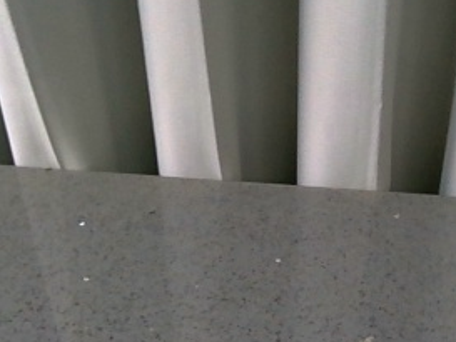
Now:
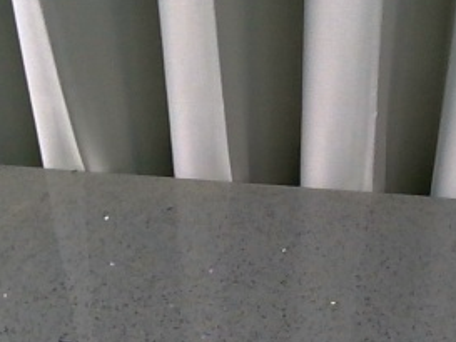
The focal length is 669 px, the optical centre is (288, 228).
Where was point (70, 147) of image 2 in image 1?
[43, 142]
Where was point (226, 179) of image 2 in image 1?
[215, 177]
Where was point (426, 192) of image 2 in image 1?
[436, 190]
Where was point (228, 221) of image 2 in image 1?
[216, 226]
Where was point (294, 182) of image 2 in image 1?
[290, 179]
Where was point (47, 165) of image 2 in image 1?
[19, 163]
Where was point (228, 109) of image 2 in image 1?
[215, 101]
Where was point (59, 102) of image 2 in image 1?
[28, 95]
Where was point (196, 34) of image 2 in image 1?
[177, 18]
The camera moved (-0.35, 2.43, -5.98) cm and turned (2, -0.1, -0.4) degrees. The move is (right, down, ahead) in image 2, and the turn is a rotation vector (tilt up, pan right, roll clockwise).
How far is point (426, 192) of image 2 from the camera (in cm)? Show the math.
In image 1: (436, 190)
Lens distortion: small
Corrected for the turn = (436, 190) rotated by (-2, 0.1, 0.4) degrees = (437, 214)
Disparity in y = 214 − 192 = 22 px
Pixels from centre = 214 − 228 = -14 px
Depth = (focal length × move down − pixels from centre × move ahead) ÷ disparity = (669 × 2.43 − (-14) × (-5.98)) ÷ 22 = (1625.67 − 83.72) ÷ 22 = 1541.95 ÷ 22 = 70.1 cm
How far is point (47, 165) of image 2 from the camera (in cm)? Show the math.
In image 1: (19, 163)
Lens distortion: small
Corrected for the turn = (19, 163) rotated by (-2, 0.1, 0.4) degrees = (21, 185)
Disparity in x = 21 − 47 = -26 px
Pixels from centre = 21 − 288 = -267 px
Depth = (focal length × move right − pixels from centre × move ahead) ÷ disparity = (669 × (-0.35) − (-267) × (-5.98)) ÷ (-26) = (-234.15 − 1596.66) ÷ (-26) = -1830.81 ÷ (-26) = 70.4 cm
